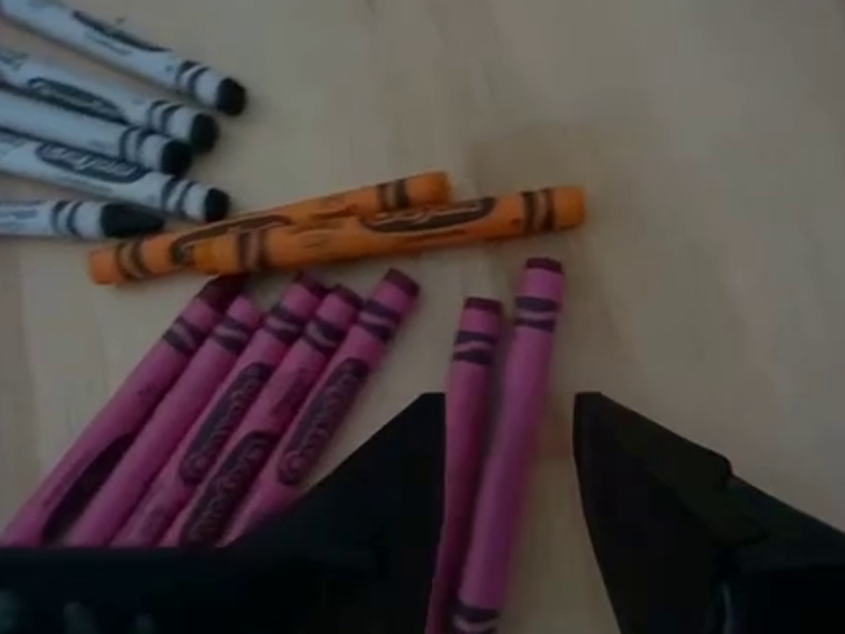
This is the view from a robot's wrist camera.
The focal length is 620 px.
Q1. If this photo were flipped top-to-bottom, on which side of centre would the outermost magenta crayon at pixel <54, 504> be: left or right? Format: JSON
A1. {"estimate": "left"}

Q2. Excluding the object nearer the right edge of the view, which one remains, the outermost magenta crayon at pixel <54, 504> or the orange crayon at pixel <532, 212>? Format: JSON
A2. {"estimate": "the outermost magenta crayon"}

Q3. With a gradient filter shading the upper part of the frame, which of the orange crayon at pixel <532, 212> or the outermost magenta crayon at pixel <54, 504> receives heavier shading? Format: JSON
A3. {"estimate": "the orange crayon"}

